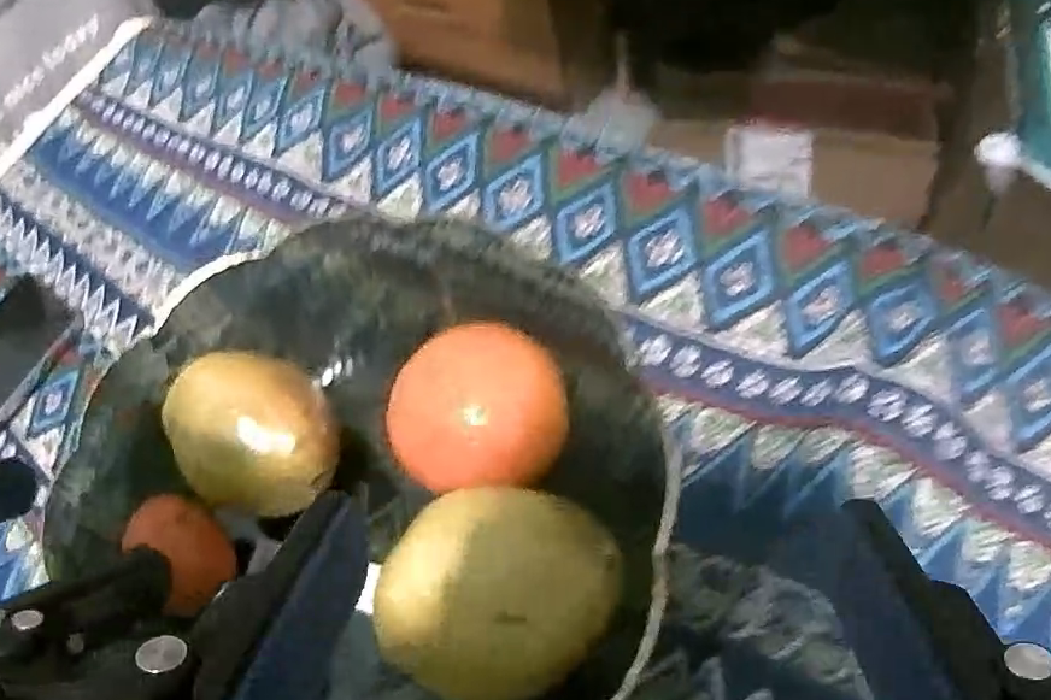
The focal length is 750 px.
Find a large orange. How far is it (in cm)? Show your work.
Pixel: (479, 405)
Opposite edges: (386, 413), (567, 398)
Span in pixels = √((567 - 386)² + (413 - 398)²) = 182 px
Real span ≈ 6.2 cm
Distance from the camera = focal length × real span / span in pixels = 750 × 6.2 / 182 = 25.5 cm
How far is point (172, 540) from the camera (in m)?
0.232
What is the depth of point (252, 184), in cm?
37.1
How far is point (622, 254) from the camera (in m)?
0.312
